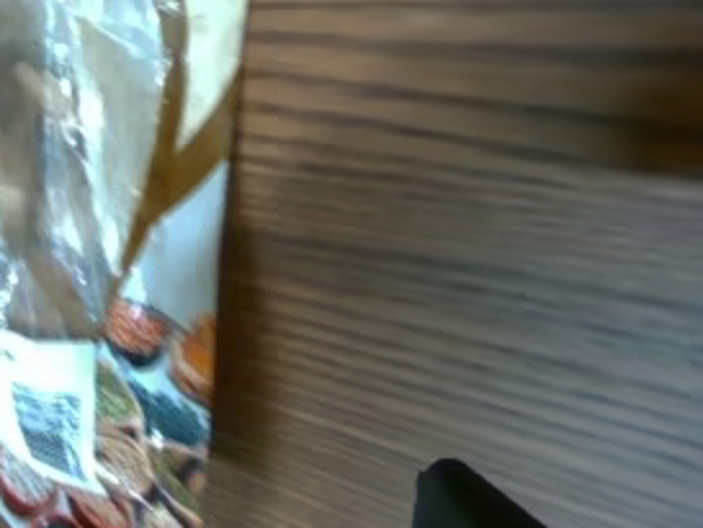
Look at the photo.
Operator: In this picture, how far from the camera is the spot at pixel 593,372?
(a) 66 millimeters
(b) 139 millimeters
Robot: (b)
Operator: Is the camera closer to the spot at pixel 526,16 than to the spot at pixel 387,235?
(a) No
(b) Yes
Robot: (b)
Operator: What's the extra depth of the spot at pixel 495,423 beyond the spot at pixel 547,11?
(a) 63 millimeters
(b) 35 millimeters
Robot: (b)
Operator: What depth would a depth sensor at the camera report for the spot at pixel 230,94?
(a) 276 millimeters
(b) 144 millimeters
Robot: (b)
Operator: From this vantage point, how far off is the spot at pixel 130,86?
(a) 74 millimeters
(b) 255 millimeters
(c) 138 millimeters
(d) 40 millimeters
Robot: (c)
